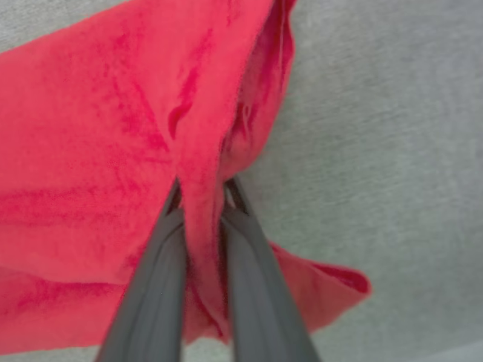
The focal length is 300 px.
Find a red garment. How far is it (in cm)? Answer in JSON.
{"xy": [16, 163], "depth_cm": 14.1}
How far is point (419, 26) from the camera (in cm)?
12.4
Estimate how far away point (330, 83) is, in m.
0.128
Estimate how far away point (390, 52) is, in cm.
12.5
